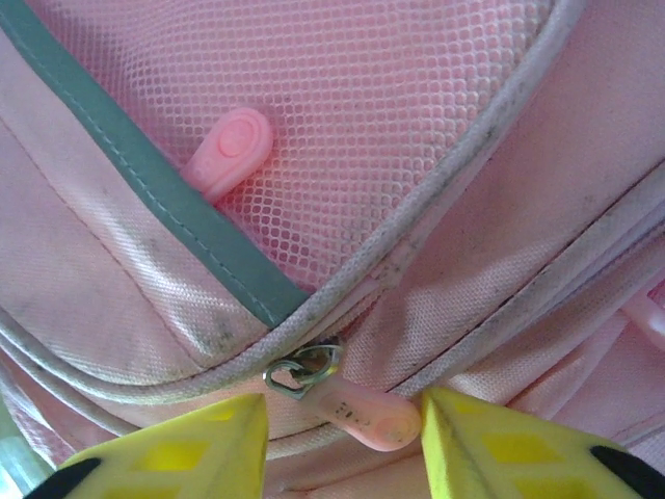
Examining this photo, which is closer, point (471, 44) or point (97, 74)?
point (471, 44)

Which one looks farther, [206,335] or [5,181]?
[5,181]

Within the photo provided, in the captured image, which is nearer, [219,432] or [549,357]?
[219,432]

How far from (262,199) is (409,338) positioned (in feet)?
0.147

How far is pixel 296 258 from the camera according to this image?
0.085 metres

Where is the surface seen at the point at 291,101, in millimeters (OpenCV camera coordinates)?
(-10, -33, 90)

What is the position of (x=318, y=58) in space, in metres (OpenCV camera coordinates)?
(-0.004, -0.042, 0.088)

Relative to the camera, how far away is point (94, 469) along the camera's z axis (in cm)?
6.1

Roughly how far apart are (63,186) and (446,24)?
9.8cm

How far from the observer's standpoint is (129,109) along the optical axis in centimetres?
10.2

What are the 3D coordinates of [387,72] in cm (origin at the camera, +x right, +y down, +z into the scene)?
(1.1, -3.7, 8.3)

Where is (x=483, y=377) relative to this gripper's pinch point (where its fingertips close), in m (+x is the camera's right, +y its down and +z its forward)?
(0.034, -0.005, 0.005)

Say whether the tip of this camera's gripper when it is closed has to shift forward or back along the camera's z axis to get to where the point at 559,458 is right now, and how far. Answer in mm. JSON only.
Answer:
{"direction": "back", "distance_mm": 32}

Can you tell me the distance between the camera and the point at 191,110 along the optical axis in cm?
9.7

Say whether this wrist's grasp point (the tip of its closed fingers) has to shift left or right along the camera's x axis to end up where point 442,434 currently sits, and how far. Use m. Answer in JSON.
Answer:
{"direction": "right", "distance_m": 0.018}

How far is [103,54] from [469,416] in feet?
0.409

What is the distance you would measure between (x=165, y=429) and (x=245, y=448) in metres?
0.015

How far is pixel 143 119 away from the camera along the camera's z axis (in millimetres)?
100

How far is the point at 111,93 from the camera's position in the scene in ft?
0.342

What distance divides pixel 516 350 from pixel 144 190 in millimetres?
94

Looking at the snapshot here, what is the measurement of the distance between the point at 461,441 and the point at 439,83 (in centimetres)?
6.5

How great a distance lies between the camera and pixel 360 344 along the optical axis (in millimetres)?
90

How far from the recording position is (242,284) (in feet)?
0.279

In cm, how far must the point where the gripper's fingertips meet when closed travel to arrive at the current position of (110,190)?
7.5

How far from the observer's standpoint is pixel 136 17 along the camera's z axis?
10.6 centimetres
